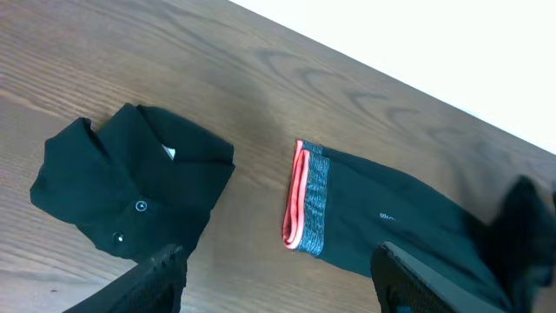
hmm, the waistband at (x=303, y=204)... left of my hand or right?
That's right.
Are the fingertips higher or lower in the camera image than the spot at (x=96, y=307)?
The fingertips are higher in the camera image.
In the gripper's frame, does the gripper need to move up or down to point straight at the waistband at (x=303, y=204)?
Move the gripper down.
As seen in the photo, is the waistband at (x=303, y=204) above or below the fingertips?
In the photo, the waistband at (x=303, y=204) is above the fingertips.
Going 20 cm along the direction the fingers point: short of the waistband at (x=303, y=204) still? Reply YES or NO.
YES
